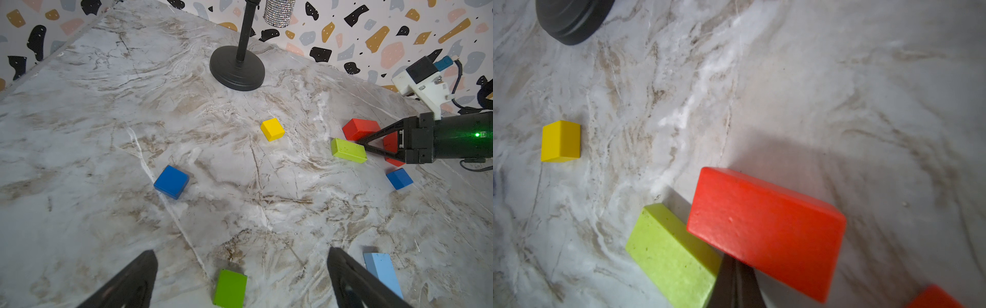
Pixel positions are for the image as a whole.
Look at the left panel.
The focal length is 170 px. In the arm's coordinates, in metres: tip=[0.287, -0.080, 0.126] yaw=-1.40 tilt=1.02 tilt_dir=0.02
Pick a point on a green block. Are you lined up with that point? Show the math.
Green block: at (230, 288)
Going straight down, the gripper lands at: (215, 268)
Error right in the image ≈ 0.014 m
Error up in the image ≈ -0.017 m
Image right, in the arm's axes = (cos(yaw), sin(yaw)) = (cos(-1.40), sin(-1.40)) = (0.170, -0.985)
Image up, in the arm's axes = (-sin(yaw), cos(yaw)) = (0.985, 0.170)
Move = error right · image right + error up · image up = 0.014 · (0.170, -0.985) + (-0.017) · (0.985, 0.170) = (-0.014, -0.017) m
Target = tip + move = (0.287, -0.080) + (-0.014, -0.017) = (0.273, -0.097) m
Length of the move = √((-0.014)² + (-0.017)²) = 0.022 m
Lined up (within 0.02 m)? 0.022 ≥ 0.02, so no
